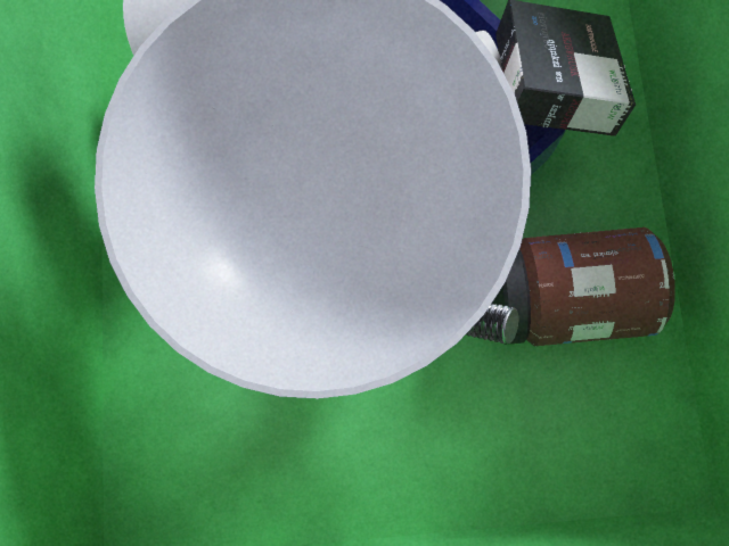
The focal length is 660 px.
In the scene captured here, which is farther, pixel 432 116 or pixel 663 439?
pixel 663 439

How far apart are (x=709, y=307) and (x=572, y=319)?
90mm

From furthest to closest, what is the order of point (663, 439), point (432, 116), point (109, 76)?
1. point (109, 76)
2. point (663, 439)
3. point (432, 116)

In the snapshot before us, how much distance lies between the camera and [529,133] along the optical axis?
46.3 cm

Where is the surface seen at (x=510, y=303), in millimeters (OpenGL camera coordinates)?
(85, -17, -382)

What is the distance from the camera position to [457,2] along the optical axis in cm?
44.8

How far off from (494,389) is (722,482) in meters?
0.149

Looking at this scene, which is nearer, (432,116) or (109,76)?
(432,116)

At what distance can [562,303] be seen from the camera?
37.8 cm

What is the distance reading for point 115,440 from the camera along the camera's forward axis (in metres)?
0.447

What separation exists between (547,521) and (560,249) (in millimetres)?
175

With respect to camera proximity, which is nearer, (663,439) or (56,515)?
(56,515)

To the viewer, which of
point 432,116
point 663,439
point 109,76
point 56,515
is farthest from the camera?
point 109,76

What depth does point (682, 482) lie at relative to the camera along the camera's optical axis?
41.6 cm

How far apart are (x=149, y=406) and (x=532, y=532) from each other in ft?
0.847

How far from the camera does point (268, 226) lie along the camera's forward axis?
340 mm

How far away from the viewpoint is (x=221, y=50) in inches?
12.22

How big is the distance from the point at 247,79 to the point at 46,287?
0.178m

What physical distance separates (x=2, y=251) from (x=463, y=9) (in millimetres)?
319

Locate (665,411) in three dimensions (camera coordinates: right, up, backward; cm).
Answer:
(19.7, -9.1, -42.5)

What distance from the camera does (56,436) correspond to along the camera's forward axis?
0.392m

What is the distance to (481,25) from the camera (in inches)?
17.48

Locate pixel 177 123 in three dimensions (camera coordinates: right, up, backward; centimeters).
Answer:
(-8.7, 7.0, -31.7)
